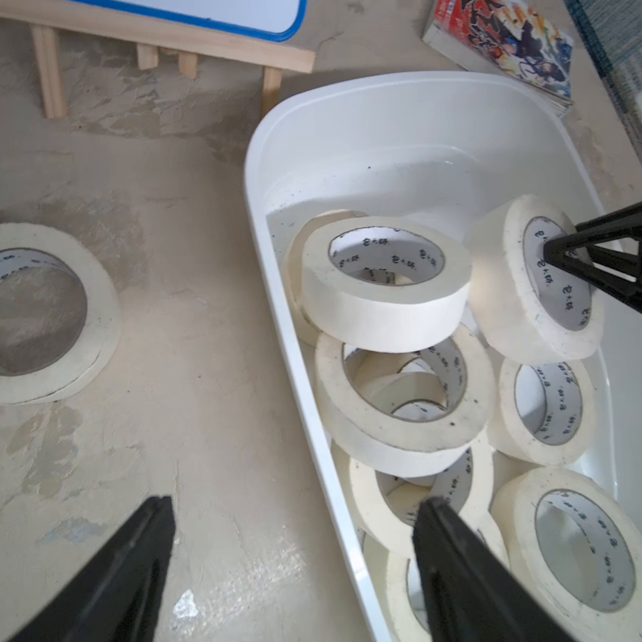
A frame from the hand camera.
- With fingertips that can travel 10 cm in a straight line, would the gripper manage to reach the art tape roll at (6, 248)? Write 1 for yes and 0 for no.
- 0
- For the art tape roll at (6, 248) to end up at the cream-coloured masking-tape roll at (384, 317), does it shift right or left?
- right
